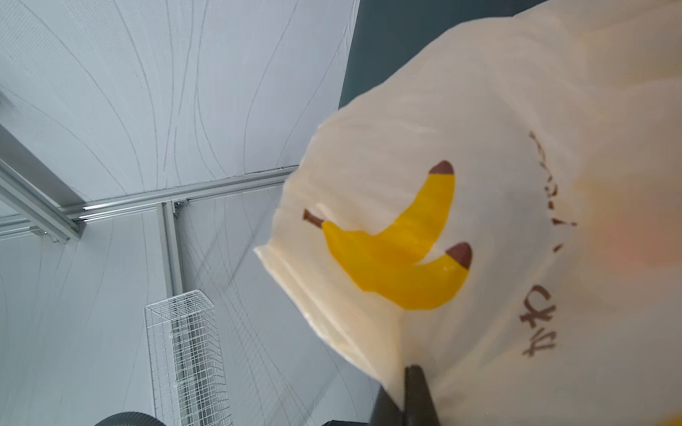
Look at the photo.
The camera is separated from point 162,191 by 34.9 inches.
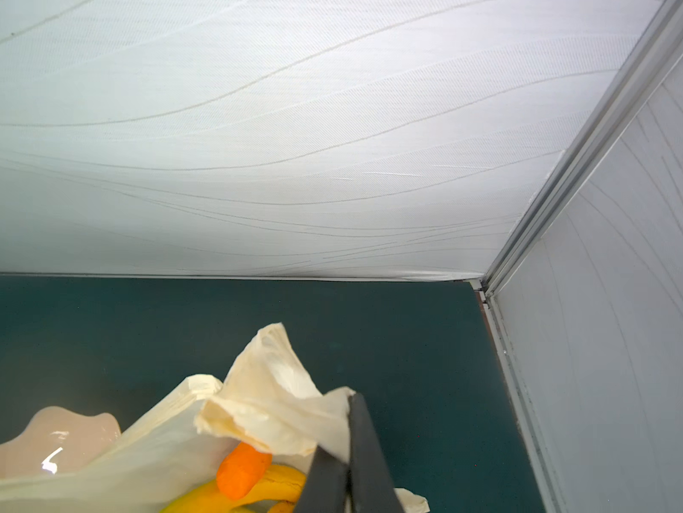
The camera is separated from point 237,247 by 22.9 inches.
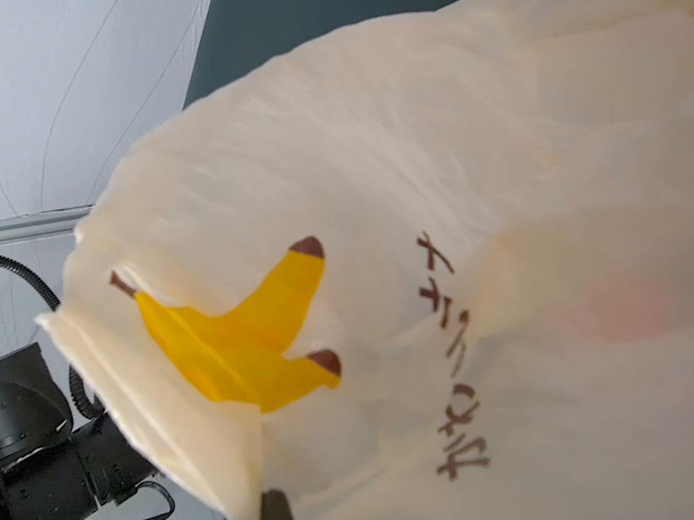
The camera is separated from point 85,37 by 21.5 inches.
